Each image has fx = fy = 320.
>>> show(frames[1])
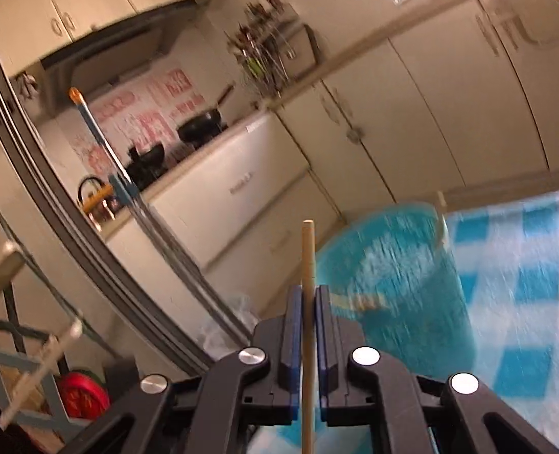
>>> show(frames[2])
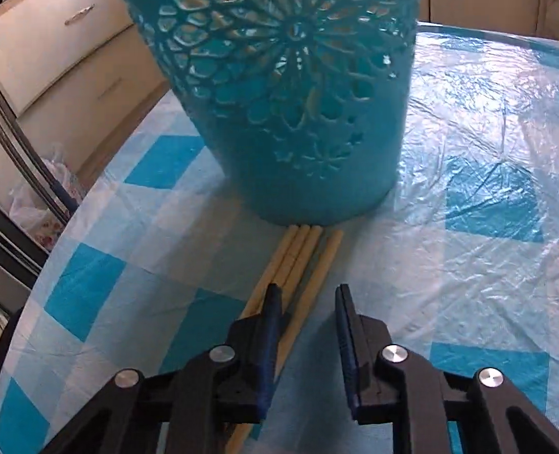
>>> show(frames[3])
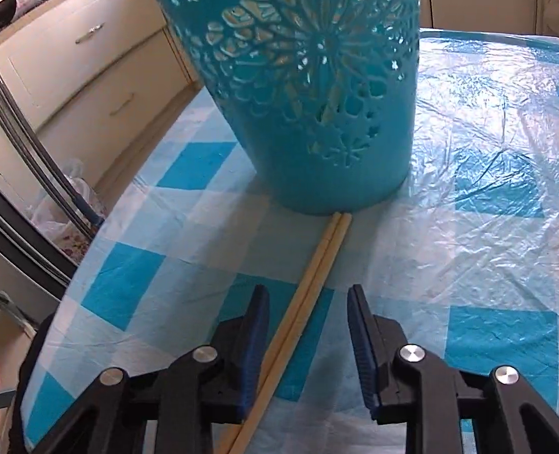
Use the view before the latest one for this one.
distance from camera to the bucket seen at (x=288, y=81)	0.09 metres.
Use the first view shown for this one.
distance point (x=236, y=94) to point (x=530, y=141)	1.82 metres.
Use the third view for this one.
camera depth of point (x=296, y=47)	0.10 metres.
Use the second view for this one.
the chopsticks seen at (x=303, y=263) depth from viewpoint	0.14 metres.
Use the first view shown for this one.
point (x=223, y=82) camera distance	2.00 metres.
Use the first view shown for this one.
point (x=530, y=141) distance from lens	0.81 metres.
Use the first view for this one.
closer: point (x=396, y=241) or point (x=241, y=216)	Point (x=396, y=241).
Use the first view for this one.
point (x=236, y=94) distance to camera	2.05 metres.
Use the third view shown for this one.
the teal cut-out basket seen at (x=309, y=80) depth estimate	0.11 metres.
